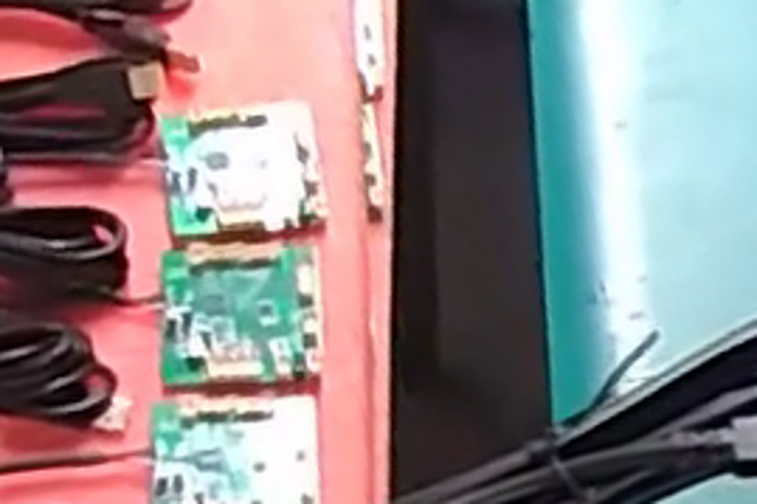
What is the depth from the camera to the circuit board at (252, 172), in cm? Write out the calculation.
Opposite edges: (163, 172), (321, 172)
True span across the view ≈ 6.2 cm
Span in pixels = 321 − 163 = 158 px
Focal length ≈ 1720 px
Depth = focal length × true span ÷ span in pixels = 1720 × 6.2 ÷ 158 = 67.5 cm
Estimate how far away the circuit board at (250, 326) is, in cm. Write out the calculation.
Opposite edges: (159, 317), (321, 317)
True span across the view ≈ 6.1 cm
Span in pixels = 321 − 159 = 162 px
Depth = focal length × true span ÷ span in pixels = 1720 × 6.1 ÷ 162 = 64.8 cm
